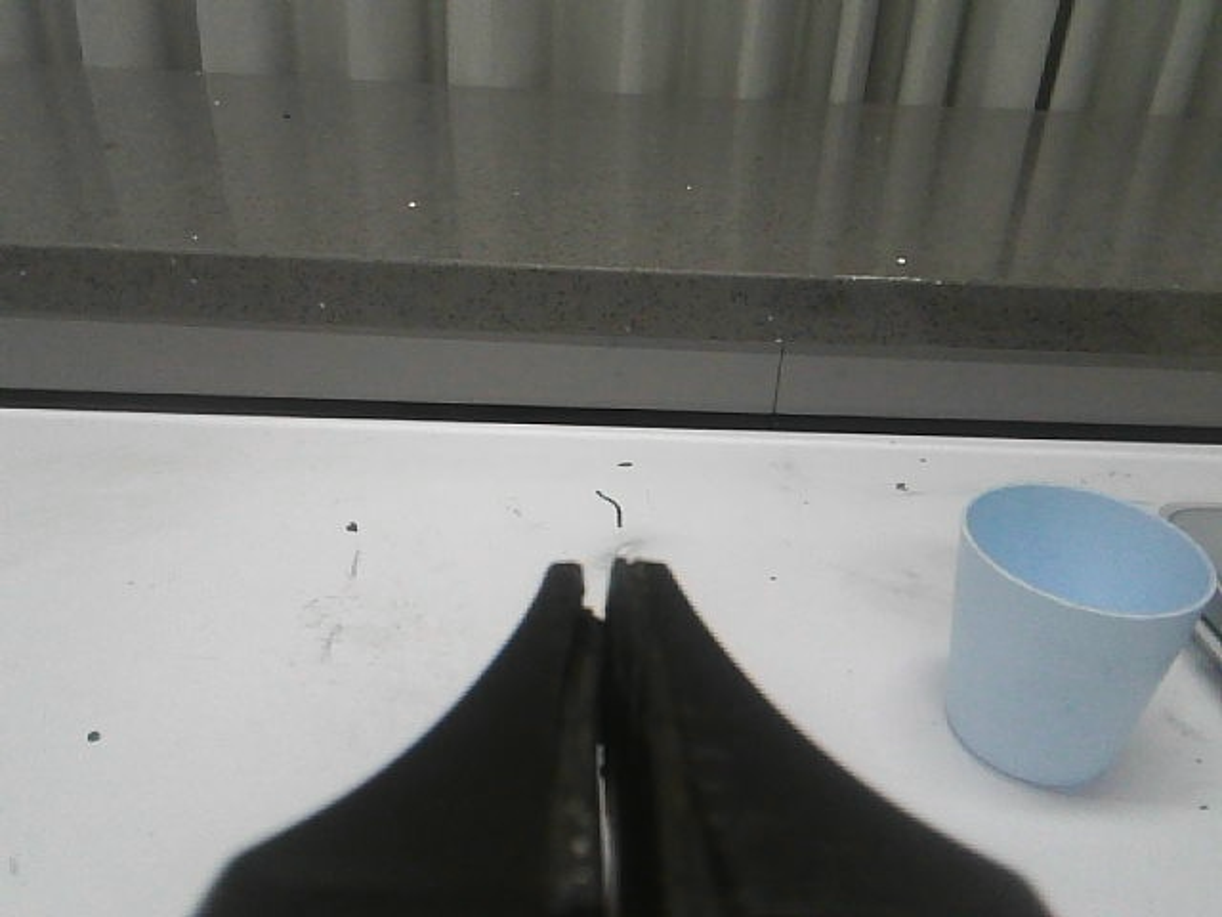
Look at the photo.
the cup @ (1070, 633) maximum length (cm):
10.3
the cup @ (1070, 633) depth (cm):
28.7
